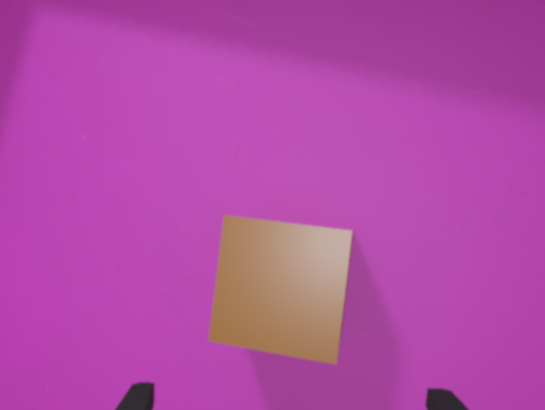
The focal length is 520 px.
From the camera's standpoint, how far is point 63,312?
161mm

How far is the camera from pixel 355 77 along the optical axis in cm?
15.0

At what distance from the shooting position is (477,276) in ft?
0.467

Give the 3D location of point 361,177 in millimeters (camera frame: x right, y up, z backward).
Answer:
(25, 8, -149)

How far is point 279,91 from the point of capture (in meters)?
0.154

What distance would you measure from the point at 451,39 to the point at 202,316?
106 millimetres

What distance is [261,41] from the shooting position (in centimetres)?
15.5

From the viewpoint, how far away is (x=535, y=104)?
14.2 cm

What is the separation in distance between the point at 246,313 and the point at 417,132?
0.229 ft

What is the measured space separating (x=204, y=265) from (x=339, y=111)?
0.060 metres

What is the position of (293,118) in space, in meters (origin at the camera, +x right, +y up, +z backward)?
(0.006, 0.025, -0.153)

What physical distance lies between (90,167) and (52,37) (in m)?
0.046

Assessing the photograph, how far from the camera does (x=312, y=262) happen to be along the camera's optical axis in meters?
0.119

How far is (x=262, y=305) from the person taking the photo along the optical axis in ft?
0.396
